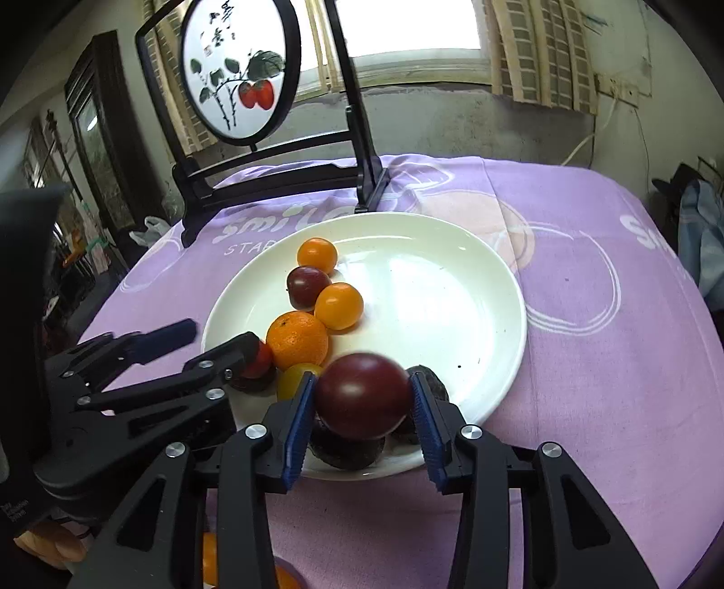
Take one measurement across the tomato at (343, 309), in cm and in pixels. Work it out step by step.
Actual size: about 3.4 cm
Opposite edges: (322, 291), (356, 321)
Size in the image = sqrt((356 - 322)^2 + (321 - 291)^2) = 45 px
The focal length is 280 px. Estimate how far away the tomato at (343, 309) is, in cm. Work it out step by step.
Depth = focal length * actual size / size in the image = 280 * 3.4 / 45 = 21.2 cm
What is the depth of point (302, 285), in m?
0.219
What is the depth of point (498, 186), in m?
0.318
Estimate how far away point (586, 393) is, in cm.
14.1
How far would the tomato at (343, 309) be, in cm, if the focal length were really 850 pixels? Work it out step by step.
Depth = focal length * actual size / size in the image = 850 * 3.4 / 45 = 64.2 cm
